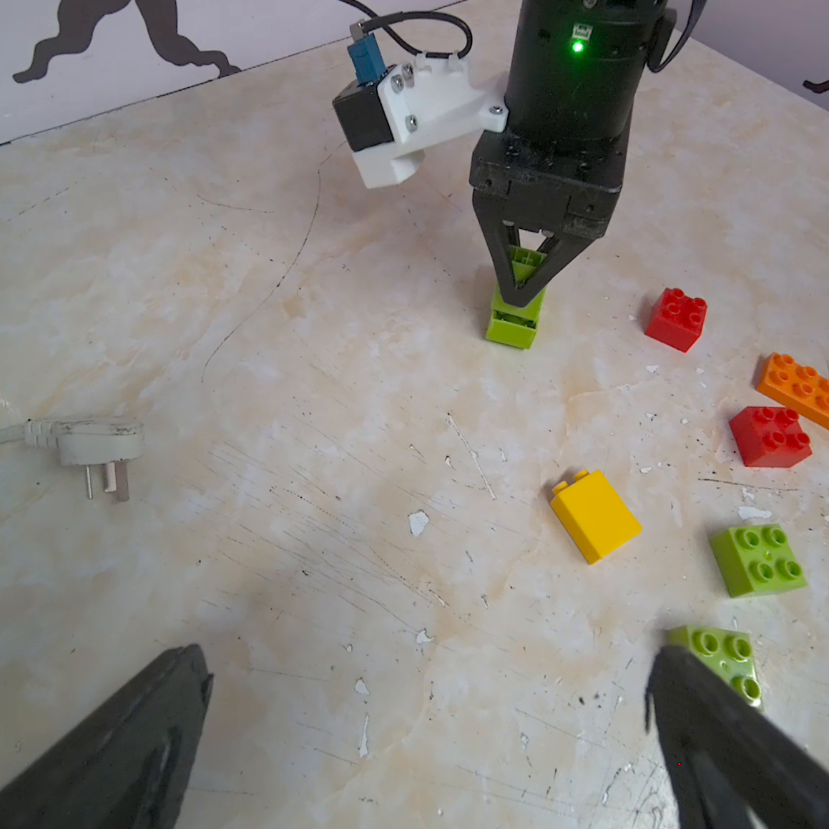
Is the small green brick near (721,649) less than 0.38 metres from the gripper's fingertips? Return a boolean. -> true
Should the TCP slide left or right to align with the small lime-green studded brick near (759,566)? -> right
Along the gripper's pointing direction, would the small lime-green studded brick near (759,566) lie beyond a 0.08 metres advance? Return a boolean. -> true
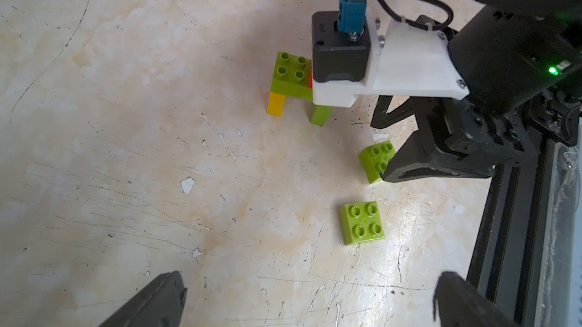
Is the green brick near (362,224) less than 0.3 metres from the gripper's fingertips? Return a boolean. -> true
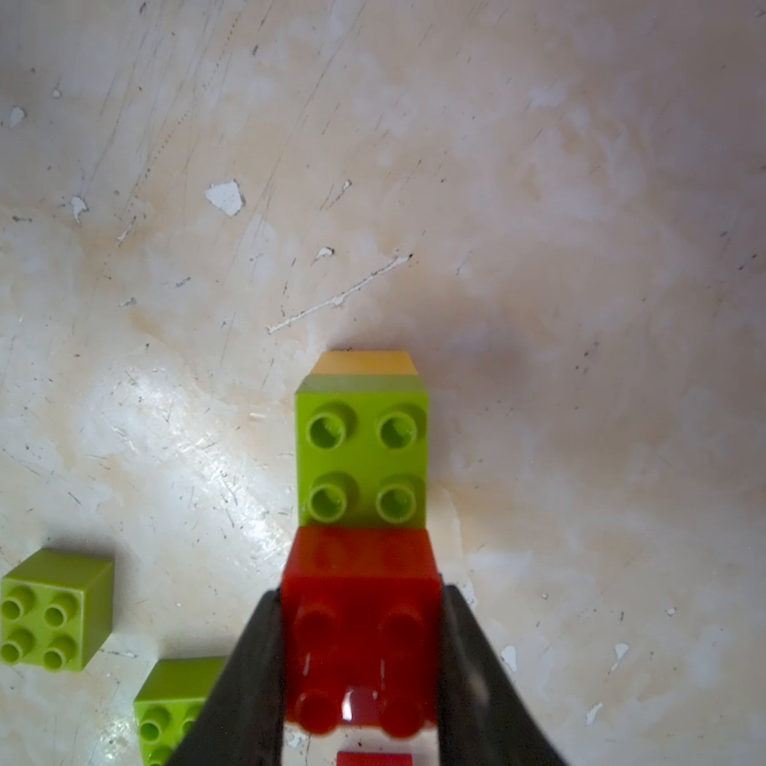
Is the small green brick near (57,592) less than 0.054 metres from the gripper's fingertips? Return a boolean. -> false
